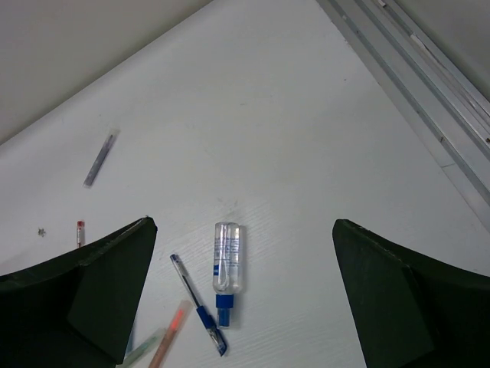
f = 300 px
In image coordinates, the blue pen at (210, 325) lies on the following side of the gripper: left.
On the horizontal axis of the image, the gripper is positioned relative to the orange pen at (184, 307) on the right.
